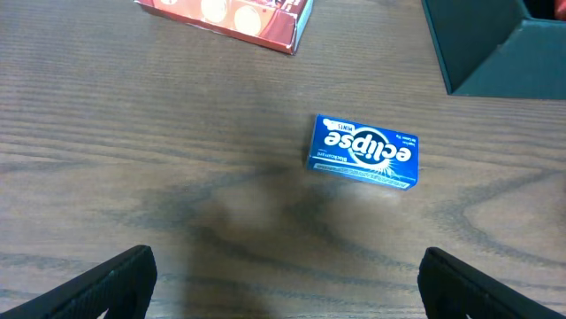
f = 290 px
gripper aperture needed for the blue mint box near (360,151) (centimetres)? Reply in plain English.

Side to side, the width of the blue mint box near (360,151) is about 3.9 cm.

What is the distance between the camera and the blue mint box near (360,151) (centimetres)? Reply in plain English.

The z-distance from the camera to the blue mint box near (360,151) is 19.8 cm.

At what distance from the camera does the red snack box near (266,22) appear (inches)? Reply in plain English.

The red snack box near (266,22) has a depth from the camera of 8.9 in.

